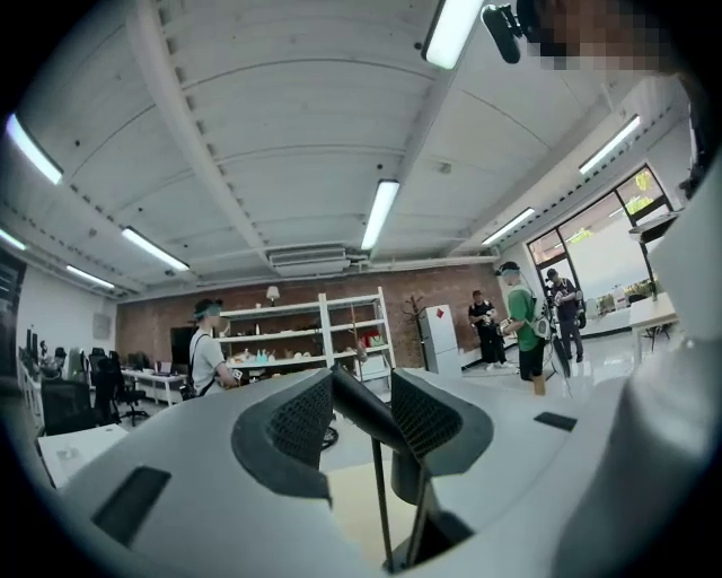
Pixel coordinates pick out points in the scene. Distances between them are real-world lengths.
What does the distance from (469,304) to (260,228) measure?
4541 millimetres

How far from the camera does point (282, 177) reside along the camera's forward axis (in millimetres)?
1447

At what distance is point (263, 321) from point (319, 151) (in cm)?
283.4

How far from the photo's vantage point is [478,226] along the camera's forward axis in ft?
8.579

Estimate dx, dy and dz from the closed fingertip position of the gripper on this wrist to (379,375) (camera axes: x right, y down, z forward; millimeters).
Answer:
(259, 1303, 2347)

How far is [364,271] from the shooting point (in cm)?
329.7

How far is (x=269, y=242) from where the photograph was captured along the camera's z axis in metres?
2.457

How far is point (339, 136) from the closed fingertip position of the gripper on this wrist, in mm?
1723

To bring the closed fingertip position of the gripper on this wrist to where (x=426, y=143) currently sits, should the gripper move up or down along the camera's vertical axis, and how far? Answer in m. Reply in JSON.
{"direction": "up", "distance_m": 1.209}

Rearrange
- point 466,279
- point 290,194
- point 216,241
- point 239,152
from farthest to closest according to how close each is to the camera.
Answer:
point 466,279 → point 216,241 → point 290,194 → point 239,152

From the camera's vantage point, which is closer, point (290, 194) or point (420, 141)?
point (420, 141)

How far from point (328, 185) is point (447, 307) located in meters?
2.771

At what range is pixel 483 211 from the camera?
2.401 m

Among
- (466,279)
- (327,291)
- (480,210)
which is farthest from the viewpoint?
(466,279)

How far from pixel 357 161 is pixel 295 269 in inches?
81.61

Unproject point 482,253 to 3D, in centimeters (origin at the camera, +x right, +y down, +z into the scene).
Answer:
(333.1, -97.3, 409.3)

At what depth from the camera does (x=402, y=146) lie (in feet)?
4.284

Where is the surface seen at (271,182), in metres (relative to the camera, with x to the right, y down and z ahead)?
(-0.943, -1.100, 1.463)

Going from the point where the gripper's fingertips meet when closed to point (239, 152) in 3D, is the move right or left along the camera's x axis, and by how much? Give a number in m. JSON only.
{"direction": "left", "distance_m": 1.083}

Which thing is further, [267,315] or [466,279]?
[466,279]

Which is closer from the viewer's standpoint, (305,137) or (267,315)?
(305,137)

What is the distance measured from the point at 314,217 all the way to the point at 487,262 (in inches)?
187.41

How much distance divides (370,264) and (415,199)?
4.757 ft

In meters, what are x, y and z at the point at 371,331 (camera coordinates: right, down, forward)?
(0.164, 0.763, 2.940)

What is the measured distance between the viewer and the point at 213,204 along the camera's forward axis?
147.8 centimetres

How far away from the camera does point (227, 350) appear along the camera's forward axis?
2.511 m

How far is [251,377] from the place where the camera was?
2.327m
